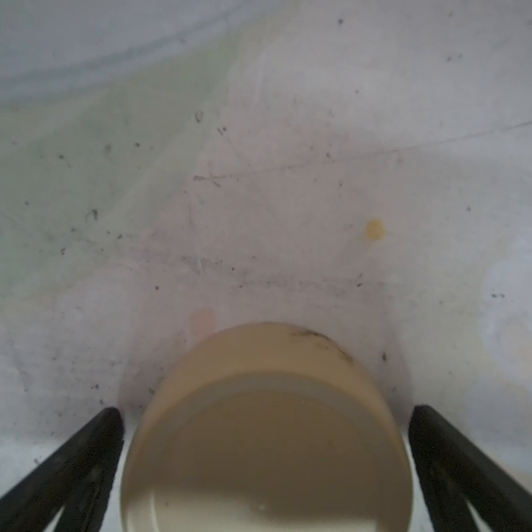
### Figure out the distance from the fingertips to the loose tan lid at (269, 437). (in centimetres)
~2.2 cm

